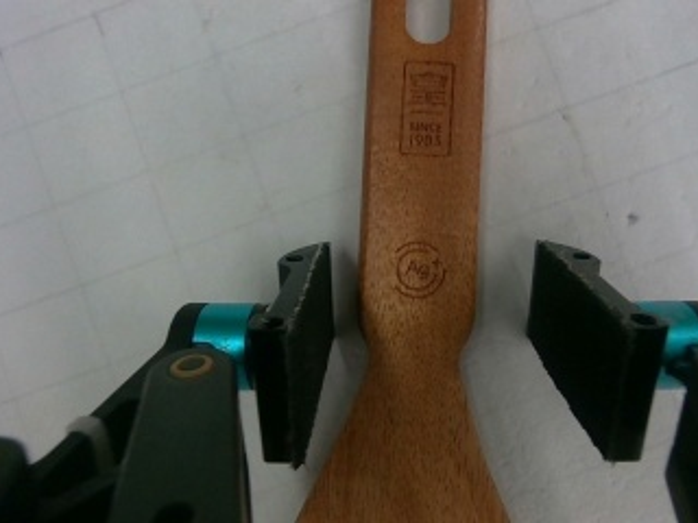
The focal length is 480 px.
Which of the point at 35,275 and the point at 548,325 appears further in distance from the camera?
the point at 35,275

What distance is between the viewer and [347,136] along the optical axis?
0.104 meters

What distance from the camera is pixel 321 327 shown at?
8.4 centimetres

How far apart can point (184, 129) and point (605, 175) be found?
93 mm

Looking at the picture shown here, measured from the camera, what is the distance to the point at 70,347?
11.1cm

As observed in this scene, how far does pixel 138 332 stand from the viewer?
0.109m

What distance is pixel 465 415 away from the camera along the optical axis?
0.085m

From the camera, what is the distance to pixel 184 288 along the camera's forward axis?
4.26 inches

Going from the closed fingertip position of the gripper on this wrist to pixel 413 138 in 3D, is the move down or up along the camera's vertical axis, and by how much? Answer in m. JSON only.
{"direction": "up", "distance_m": 0.032}

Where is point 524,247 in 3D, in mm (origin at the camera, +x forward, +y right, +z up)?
(100, 38, 3)

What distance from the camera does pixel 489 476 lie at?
3.54 inches

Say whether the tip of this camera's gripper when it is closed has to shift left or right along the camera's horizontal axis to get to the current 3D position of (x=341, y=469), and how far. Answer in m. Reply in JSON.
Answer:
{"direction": "left", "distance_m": 0.019}

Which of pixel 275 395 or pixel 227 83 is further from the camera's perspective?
pixel 227 83

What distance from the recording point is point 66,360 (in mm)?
111

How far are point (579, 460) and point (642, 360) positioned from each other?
5.0 centimetres

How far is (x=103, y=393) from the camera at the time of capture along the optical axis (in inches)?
4.33

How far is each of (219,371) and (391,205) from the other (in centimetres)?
5.2

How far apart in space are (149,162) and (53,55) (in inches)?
1.32

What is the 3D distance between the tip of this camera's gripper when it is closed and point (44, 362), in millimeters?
87

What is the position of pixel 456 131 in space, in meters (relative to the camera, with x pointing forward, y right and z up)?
(0.098, 0.023, 0.027)

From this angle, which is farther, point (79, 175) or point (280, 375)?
point (79, 175)

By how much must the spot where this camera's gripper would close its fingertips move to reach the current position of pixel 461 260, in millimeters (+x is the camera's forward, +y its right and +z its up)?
(-14, 6, 7)

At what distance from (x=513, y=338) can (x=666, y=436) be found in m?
0.038

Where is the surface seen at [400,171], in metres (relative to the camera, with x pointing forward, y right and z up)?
(0.100, 0.011, 0.019)

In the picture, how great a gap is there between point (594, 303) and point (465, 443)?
0.036 metres
